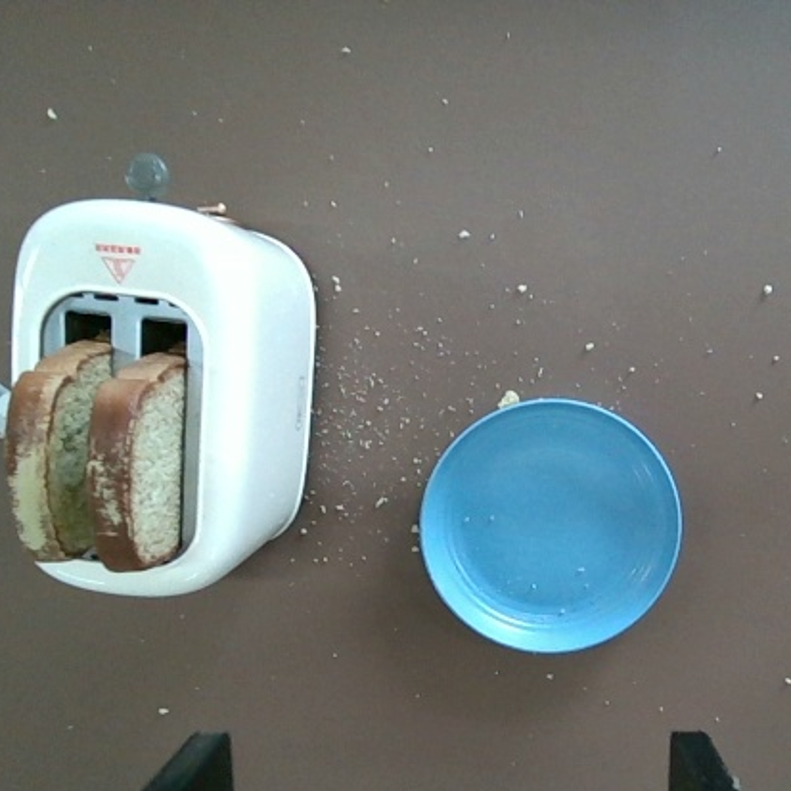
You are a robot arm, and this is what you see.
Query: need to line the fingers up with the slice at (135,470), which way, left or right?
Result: Left.
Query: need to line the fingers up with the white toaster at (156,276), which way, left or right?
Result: Left.
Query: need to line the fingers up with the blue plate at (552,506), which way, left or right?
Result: Right.
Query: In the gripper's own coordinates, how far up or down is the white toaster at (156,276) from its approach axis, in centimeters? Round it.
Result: Up by 14cm.
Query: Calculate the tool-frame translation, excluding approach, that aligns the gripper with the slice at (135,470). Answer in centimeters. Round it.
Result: Left by 16cm; up by 4cm.
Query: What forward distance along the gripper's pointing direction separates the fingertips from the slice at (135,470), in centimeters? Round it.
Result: 19cm.
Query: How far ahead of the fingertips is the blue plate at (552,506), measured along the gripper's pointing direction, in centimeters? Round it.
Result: 41cm.
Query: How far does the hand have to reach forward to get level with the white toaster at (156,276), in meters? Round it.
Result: 0.24m.
